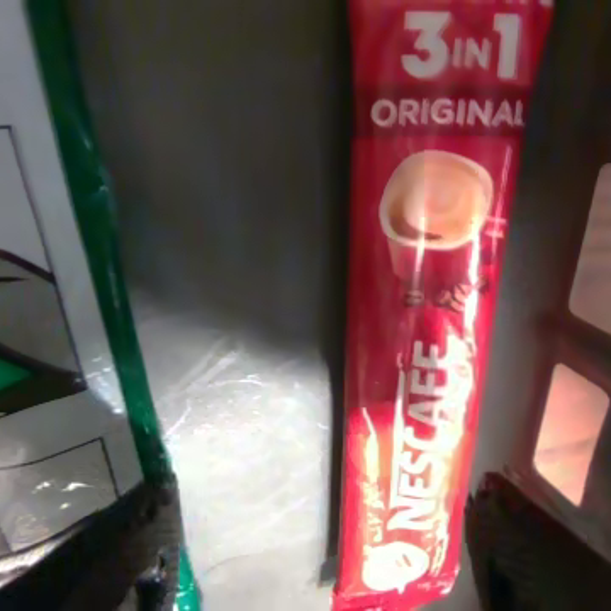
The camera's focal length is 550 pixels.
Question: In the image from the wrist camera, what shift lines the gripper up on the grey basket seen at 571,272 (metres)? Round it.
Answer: Right by 0.05 m, up by 0.03 m

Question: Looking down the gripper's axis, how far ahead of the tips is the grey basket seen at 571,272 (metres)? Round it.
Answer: 0.02 m

